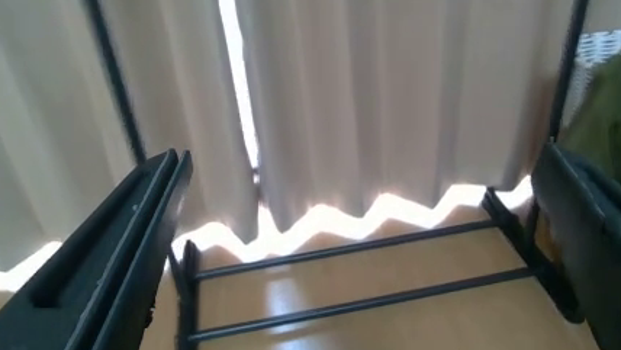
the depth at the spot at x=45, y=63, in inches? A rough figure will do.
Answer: 34 in
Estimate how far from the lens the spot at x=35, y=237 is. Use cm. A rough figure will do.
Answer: 110 cm
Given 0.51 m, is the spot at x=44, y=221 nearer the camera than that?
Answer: no
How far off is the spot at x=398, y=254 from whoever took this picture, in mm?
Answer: 1056 mm
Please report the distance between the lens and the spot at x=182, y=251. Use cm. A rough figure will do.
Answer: 110 cm
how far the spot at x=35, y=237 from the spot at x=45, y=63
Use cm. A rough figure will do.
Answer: 45 cm
